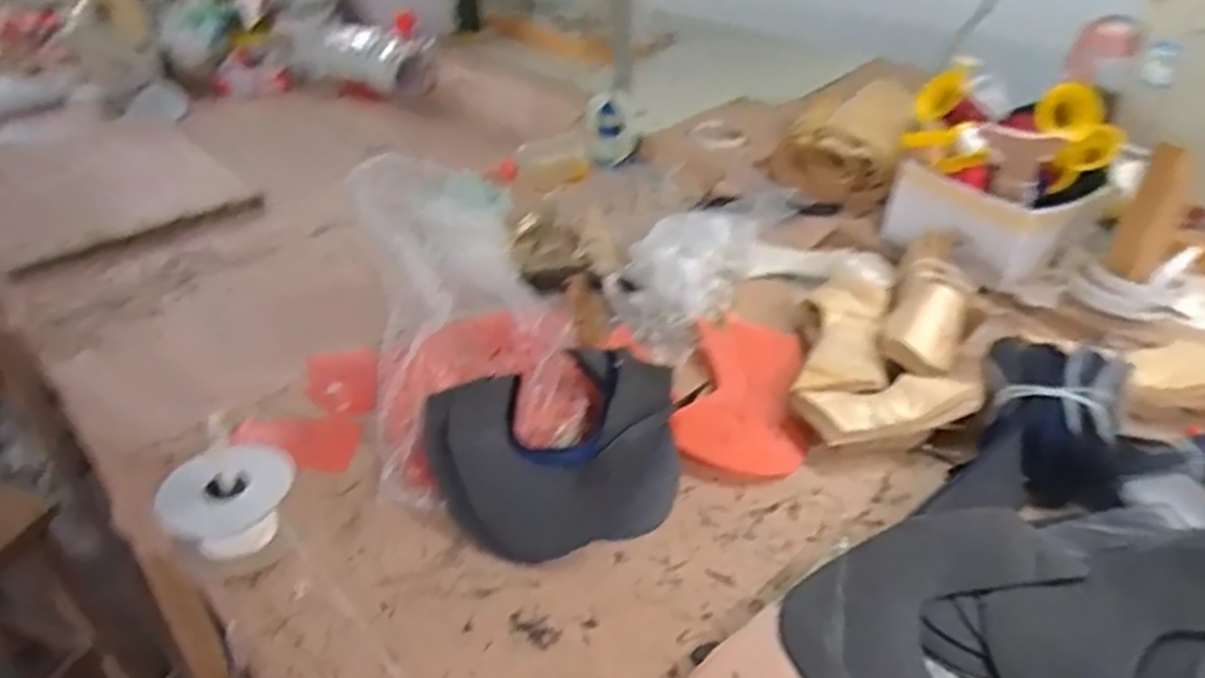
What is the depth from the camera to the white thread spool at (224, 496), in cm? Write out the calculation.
Edges: (155, 495), (286, 495)
Real span parallel to the image plane ≈ 9.8 cm
Span in the image = 286 - 155 = 131 px
Focal length ≈ 820 px
Distance from the camera = focal length * real span / span in the image = 820 * 9.8 / 131 = 61.3 cm
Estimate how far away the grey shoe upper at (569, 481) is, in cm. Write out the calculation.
Edges: (426, 455), (678, 455)
Real span parallel to the image plane ≈ 20.9 cm
Span in the image = 678 - 426 = 252 px
Distance from the camera = focal length * real span / span in the image = 820 * 20.9 / 252 = 68.0 cm
